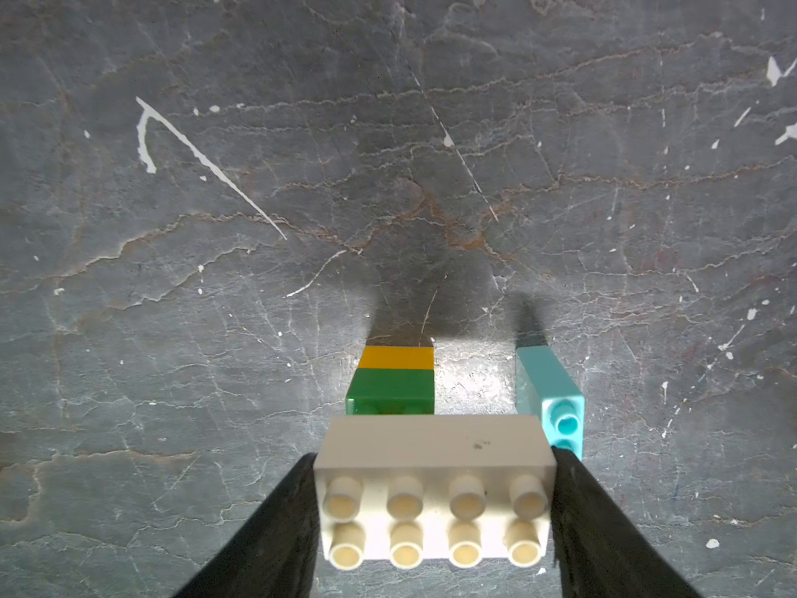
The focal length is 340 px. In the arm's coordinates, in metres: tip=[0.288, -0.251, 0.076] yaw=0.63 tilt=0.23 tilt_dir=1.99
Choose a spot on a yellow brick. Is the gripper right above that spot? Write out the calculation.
Yellow brick: pixel (397, 357)
Where the gripper would land: (437, 475)
Offset right in the picture ≈ -0.014 m
Offset up in the picture ≈ 0.010 m
Picture right, in the arm's axes = (cos(yaw), sin(yaw)) = (cos(0.63), sin(0.63)) = (0.808, 0.589)
Picture up, in the arm's axes = (-sin(yaw), cos(yaw)) = (-0.589, 0.808)
Move = offset right · picture right + offset up · picture up = -0.014 · (0.808, 0.589) + 0.010 · (-0.589, 0.808) = (-0.017, 0.000) m
Goal = tip + move = (0.288, -0.251) + (-0.017, 0.000) = (0.271, -0.251) m
Distance to move = √((-0.017)² + 0.000²) = 0.017 m
Lined up (within 0.02 m)? 0.017 < 0.02, so yes
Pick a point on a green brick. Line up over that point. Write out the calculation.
Green brick: pixel (392, 395)
Where the gripper would land: (437, 475)
Offset right in the picture ≈ -0.014 m
Offset up in the picture ≈ 0.008 m
Picture right, in the arm's axes = (cos(yaw), sin(yaw)) = (cos(0.63), sin(0.63)) = (0.808, 0.589)
Picture up, in the arm's axes = (-sin(yaw), cos(yaw)) = (-0.589, 0.808)
Move = offset right · picture right + offset up · picture up = -0.014 · (0.808, 0.589) + 0.008 · (-0.589, 0.808) = (-0.016, -0.002) m
Goal = tip + move = (0.288, -0.251) + (-0.016, -0.002) = (0.272, -0.253) m
Distance to move = √((-0.016)² + (-0.002)²) = 0.016 m
Lined up to begin with (within 0.02 m)? 0.016 < 0.02, so yes
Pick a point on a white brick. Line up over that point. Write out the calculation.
White brick: pixel (435, 482)
Where the gripper would land: (437, 475)
Offset right in the picture ≈ -0.001 m
Offset up in the picture ≈ 0.006 m, after correcting for the viewing angle (in raw pixels, the point is below the landing spot)
Picture right, in the arm's axes = (cos(yaw), sin(yaw)) = (cos(0.63), sin(0.63)) = (0.808, 0.589)
Picture up, in the arm's axes = (-sin(yaw), cos(yaw)) = (-0.589, 0.808)
Move = offset right · picture right + offset up · picture up = -0.001 · (0.808, 0.589) + 0.006 · (-0.589, 0.808) = (-0.004, 0.004) m
Goal = tip + move = (0.288, -0.251) + (-0.004, 0.004) = (0.284, -0.247) m
Distance to move = √((-0.004)² + 0.004²) = 0.006 m
Lined up to begin with (within 0.02 m)? 0.006 < 0.02, so yes
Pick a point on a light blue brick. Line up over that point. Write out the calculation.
Light blue brick: pixel (553, 399)
Where the gripper would land: (437, 475)
Offset right in the picture ≈ 0.043 m
Offset up in the picture ≈ 0.006 m
Picture right, in the arm's axes = (cos(yaw), sin(yaw)) = (cos(0.63), sin(0.63)) = (0.808, 0.589)
Picture up, in the arm's axes = (-sin(yaw), cos(yaw)) = (-0.589, 0.808)
Move = offset right · picture right + offset up · picture up = 0.043 · (0.808, 0.589) + 0.006 · (-0.589, 0.808) = (0.031, 0.030) m
Goal = tip + move = (0.288, -0.251) + (0.031, 0.030) = (0.319, -0.221) m
Distance to move = √(0.031² + 0.030²) = 0.043 m
Lined up to begin with (within 0.02 m)? 0.043 ≥ 0.02, so no
